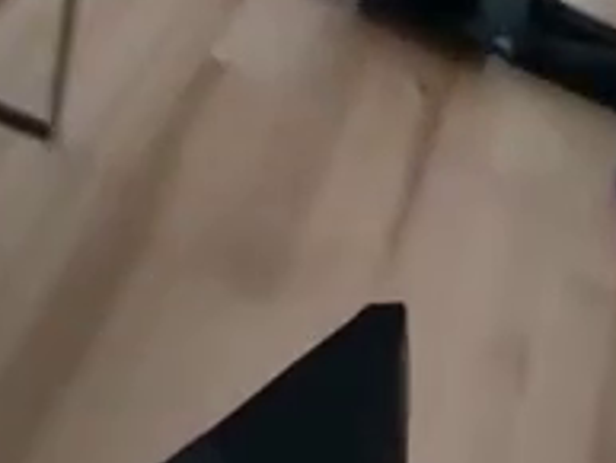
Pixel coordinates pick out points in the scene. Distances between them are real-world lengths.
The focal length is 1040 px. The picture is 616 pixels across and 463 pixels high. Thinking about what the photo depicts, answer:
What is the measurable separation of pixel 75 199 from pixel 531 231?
259 millimetres

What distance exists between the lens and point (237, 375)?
500 mm

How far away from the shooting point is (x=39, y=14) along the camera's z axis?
0.62m

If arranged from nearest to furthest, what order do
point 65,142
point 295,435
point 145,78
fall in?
point 295,435 < point 65,142 < point 145,78

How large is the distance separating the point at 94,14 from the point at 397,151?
0.20m

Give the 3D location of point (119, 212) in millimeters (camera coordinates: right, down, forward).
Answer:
(-93, -10, 543)

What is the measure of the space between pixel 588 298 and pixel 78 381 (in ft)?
0.94

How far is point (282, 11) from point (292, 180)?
148 mm

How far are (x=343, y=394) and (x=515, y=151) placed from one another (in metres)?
0.59

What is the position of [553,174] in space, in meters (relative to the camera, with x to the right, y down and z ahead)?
(0.158, -0.037, 0.650)

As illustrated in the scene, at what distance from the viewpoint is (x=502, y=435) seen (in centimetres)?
51.5

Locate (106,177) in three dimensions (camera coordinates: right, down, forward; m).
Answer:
(-0.102, -0.029, 0.557)

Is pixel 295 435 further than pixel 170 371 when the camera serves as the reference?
No

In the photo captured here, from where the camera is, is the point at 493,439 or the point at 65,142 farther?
the point at 65,142

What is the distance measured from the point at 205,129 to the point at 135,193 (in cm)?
6.4

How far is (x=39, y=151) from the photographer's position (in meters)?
0.56

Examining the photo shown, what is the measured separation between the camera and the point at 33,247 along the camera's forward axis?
1.698 ft

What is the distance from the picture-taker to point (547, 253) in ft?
1.98

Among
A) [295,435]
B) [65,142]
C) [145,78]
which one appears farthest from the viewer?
[145,78]

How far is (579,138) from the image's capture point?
0.68 meters

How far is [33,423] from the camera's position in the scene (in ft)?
1.51

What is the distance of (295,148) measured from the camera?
604 mm

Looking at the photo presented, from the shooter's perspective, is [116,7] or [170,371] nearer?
[170,371]
